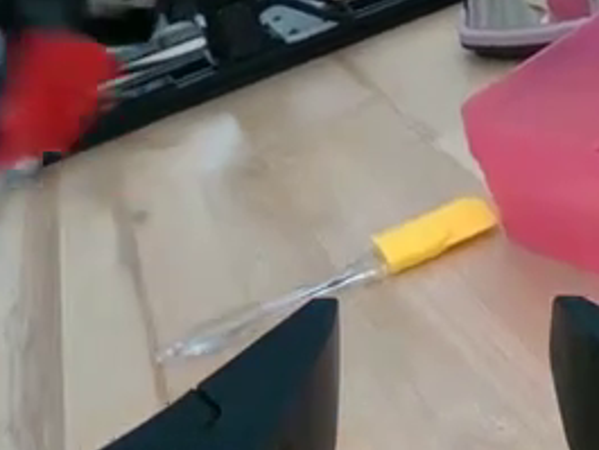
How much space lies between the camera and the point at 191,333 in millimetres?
361

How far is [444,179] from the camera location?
15.83 inches

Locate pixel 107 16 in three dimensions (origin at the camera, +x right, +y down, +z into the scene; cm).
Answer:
(-8.6, -9.4, 33.7)

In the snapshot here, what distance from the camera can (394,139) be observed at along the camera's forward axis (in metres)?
0.459

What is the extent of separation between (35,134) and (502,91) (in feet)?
0.650

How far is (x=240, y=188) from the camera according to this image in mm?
467

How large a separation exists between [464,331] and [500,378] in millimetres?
31

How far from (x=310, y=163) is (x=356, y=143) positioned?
3.3 cm

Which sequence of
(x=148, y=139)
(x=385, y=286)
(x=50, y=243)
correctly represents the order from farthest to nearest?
(x=148, y=139) → (x=50, y=243) → (x=385, y=286)

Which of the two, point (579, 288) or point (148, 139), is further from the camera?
point (148, 139)

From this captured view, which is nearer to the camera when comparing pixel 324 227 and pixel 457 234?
pixel 457 234

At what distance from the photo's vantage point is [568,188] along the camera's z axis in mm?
283

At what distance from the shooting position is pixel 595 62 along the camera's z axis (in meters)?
0.362

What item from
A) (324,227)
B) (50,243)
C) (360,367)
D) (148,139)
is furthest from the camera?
(148,139)

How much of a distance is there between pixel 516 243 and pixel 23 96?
21.9cm

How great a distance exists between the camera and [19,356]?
390 millimetres

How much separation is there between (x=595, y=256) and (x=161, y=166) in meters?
0.329

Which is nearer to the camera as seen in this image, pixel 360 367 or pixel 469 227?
pixel 360 367

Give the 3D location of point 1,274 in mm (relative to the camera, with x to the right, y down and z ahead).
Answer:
(-182, 30, 470)

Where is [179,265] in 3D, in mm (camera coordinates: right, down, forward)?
(-65, 22, 414)

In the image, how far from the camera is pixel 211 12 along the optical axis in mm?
594

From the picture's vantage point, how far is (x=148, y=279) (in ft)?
1.355

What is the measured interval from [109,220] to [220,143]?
0.320 feet
